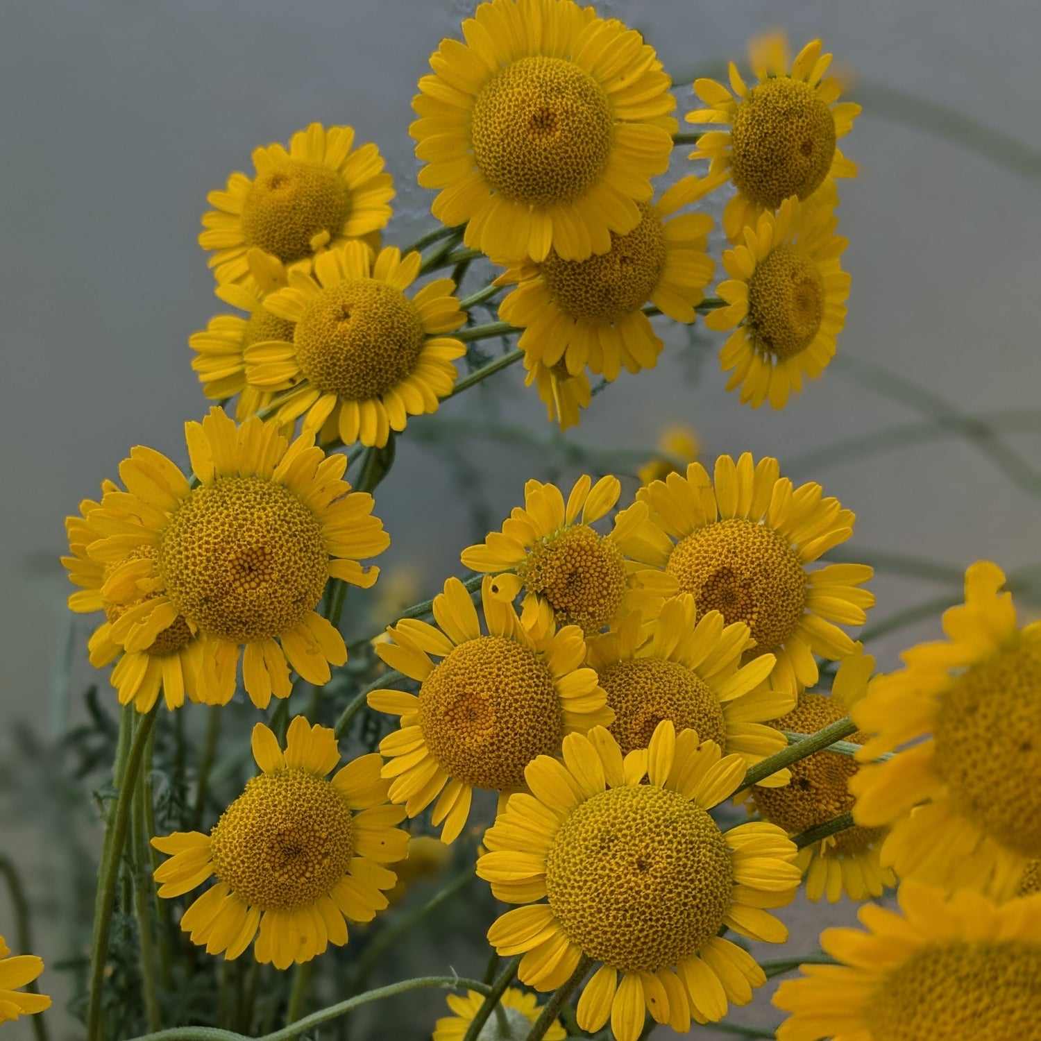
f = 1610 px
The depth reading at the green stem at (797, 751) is 17 cm.
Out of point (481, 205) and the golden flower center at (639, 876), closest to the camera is the golden flower center at (639, 876).
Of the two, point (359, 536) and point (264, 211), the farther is point (264, 211).
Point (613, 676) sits 19 cm from the camera.
